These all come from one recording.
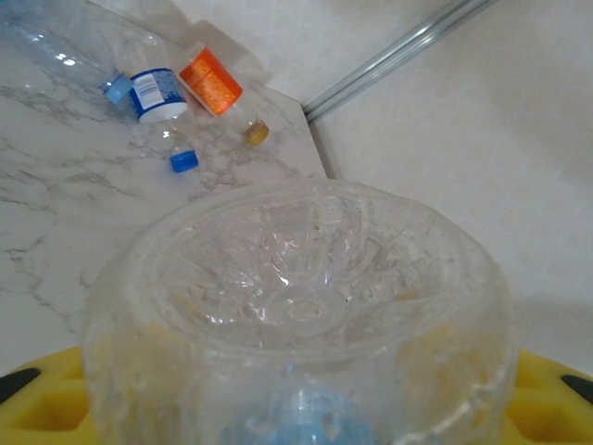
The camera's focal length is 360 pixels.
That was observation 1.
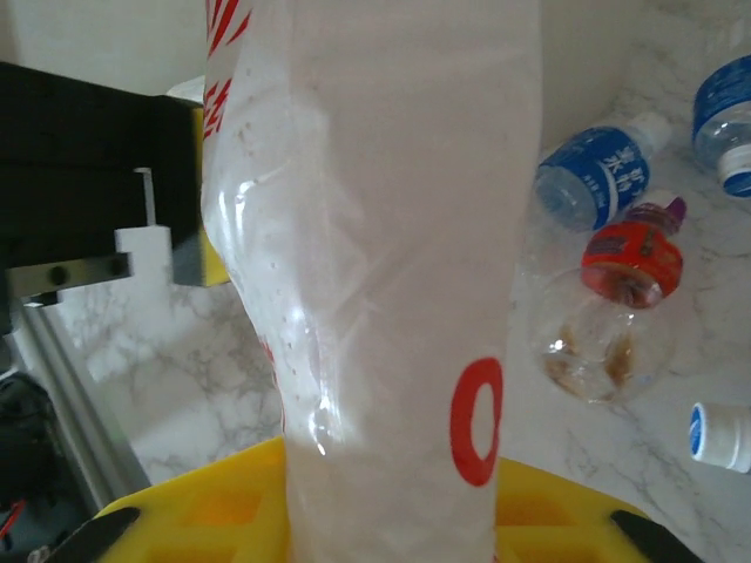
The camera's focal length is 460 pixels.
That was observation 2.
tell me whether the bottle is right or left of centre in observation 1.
left

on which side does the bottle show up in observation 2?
right

